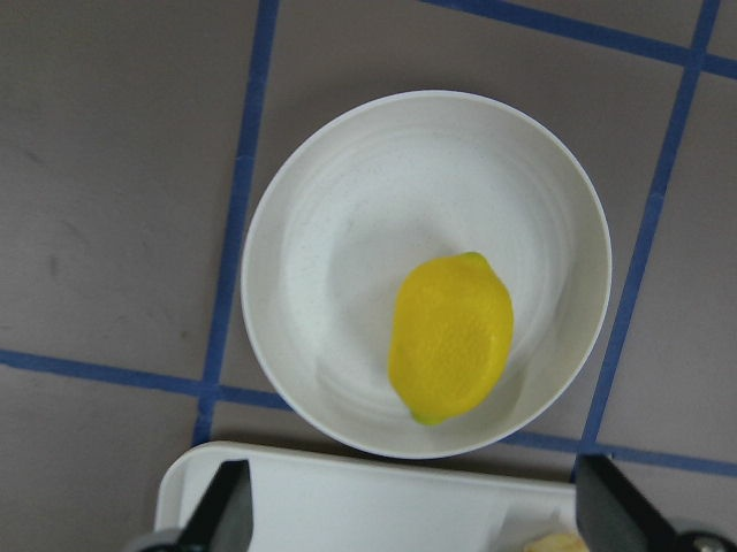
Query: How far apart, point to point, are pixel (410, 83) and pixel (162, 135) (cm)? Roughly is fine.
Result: 13
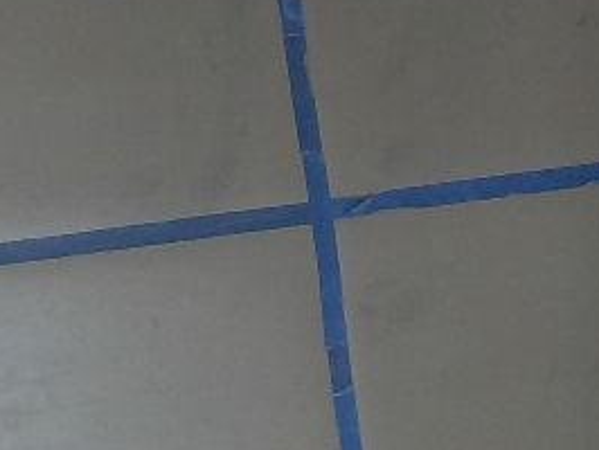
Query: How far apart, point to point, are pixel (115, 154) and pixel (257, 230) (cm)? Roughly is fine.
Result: 7
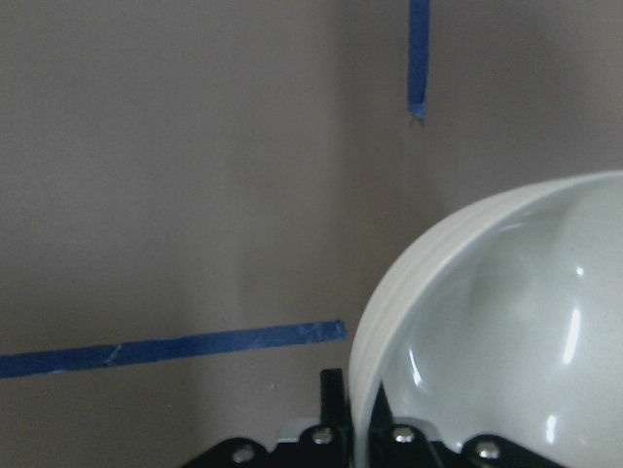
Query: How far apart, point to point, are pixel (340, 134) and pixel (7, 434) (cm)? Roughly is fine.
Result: 19
